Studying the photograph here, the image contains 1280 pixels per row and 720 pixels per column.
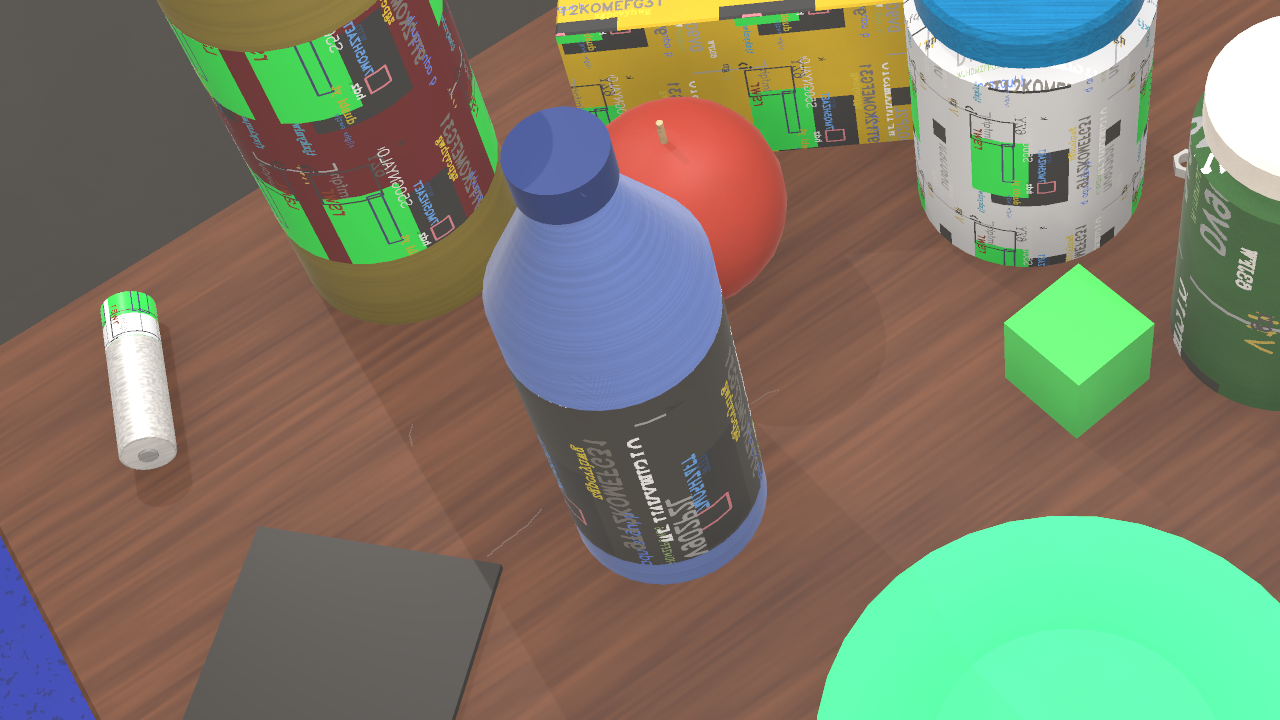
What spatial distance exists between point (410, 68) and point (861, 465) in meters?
0.204

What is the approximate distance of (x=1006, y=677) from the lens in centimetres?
59.8

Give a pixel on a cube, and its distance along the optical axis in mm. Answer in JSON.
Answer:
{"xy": [1078, 350], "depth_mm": 623}

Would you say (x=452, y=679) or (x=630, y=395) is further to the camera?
(x=452, y=679)

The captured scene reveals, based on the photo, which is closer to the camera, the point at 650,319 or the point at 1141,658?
the point at 650,319

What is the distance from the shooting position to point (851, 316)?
0.687m

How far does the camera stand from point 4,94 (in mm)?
1043

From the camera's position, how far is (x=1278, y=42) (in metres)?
0.560

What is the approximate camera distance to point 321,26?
58.9 centimetres

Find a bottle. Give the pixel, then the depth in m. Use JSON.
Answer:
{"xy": [623, 355], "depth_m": 0.528}

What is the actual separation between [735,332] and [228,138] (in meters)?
0.561

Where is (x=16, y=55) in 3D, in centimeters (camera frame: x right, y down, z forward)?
(-34.0, -16.6, 103.0)

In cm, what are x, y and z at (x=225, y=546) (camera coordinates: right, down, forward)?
(-14.9, 6.7, 68.0)

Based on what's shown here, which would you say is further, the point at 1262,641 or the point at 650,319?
the point at 1262,641

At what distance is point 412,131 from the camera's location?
64.2 cm

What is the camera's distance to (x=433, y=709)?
62.8 centimetres

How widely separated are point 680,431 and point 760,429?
0.107 metres

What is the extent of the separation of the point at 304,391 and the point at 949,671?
265 millimetres

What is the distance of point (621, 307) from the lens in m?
0.522
